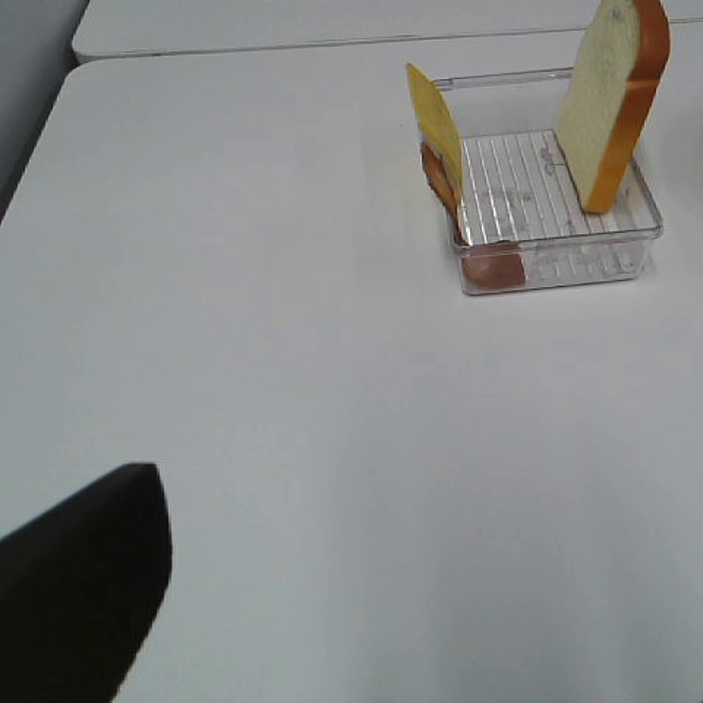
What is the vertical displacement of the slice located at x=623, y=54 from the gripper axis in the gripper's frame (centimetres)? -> Just 6.6 cm up.
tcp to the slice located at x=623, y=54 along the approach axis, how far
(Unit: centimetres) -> It's 39.1 cm.
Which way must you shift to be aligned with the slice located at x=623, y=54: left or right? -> Going by the photo, right.
